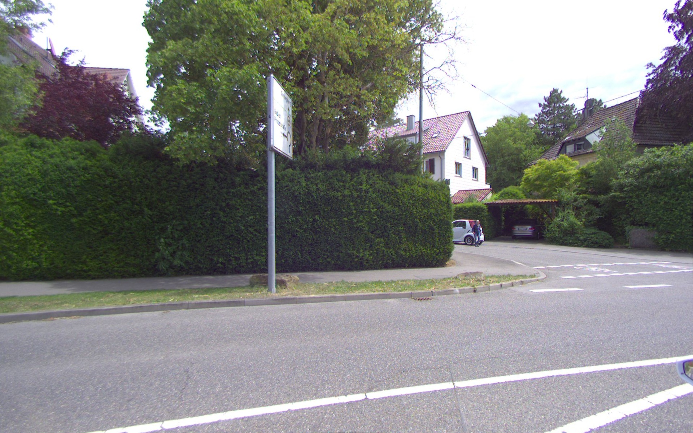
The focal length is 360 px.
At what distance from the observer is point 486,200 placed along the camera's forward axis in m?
25.1

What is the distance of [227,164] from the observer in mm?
11376

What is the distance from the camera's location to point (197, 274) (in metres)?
10.3

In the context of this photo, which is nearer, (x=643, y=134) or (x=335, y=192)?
(x=335, y=192)

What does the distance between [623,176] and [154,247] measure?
951 inches

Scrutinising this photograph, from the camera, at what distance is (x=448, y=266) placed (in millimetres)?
12129

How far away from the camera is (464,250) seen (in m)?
16.5

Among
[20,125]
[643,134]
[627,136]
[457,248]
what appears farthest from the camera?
[643,134]

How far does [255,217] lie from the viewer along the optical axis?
1101cm

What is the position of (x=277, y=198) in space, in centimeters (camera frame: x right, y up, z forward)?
(-224, 63, 1113)

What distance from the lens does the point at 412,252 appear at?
1224 centimetres

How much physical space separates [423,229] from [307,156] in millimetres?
4709

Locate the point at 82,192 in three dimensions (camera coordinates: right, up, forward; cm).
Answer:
(-732, 71, 977)

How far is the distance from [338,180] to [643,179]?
736 inches

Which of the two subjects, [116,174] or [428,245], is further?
[428,245]

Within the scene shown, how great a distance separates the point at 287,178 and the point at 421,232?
495 cm

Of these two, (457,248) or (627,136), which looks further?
(627,136)

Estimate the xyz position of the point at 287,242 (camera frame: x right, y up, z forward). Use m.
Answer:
(-1.96, -0.71, 11.27)

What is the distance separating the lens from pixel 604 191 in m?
22.2

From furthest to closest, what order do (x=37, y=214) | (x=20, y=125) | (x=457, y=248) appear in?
1. (x=457, y=248)
2. (x=20, y=125)
3. (x=37, y=214)

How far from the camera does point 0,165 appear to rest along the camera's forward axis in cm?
944

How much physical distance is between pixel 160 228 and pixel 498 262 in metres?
11.5

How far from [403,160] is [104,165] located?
31.0ft
